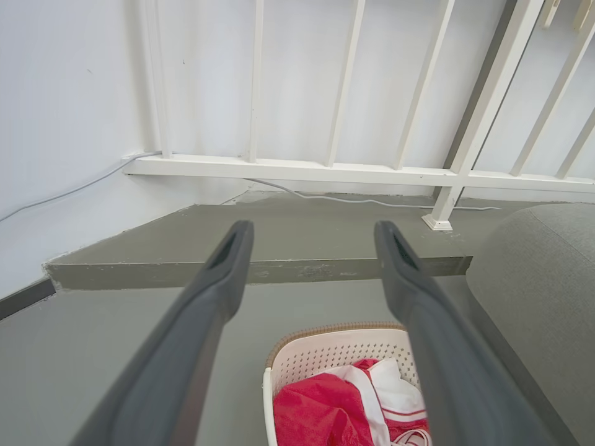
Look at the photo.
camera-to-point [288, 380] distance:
52.3 centimeters.
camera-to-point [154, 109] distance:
62.0 centimeters.
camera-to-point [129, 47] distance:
54.7 centimeters.
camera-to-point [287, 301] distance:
70.9 centimeters.
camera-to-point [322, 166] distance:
74.4 centimeters.
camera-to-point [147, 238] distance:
72.2 centimeters.
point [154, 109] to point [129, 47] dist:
11.8 centimeters.
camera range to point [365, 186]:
105.9 centimeters.
